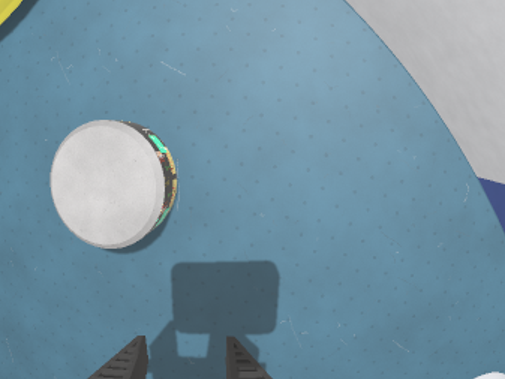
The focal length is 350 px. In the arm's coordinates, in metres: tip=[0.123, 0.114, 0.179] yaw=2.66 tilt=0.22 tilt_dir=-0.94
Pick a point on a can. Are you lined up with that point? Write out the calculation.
Can: at (113, 182)
Going straight down, the gripper lands at: (221, 269)
Gap right in the picture ≈ -0.062 m
Gap up in the picture ≈ 0.067 m
Picture right, in the arm's axes = (cos(yaw), sin(yaw)) = (cos(2.66), sin(2.66)) = (-0.886, 0.463)
Picture up, in the arm's axes = (-sin(yaw), cos(yaw)) = (-0.463, -0.886)
Move = gap right · picture right + gap up · picture up = -0.062 · (-0.886, 0.463) + 0.067 · (-0.463, -0.886) = (0.024, -0.088) m
Goal = tip + move = (0.123, 0.114) + (0.024, -0.088) = (0.147, 0.026) m
Length of the move = √(0.024² + (-0.088)²) = 0.091 m
Lined up (within 0.02 m)? 0.091 ≥ 0.02, so no
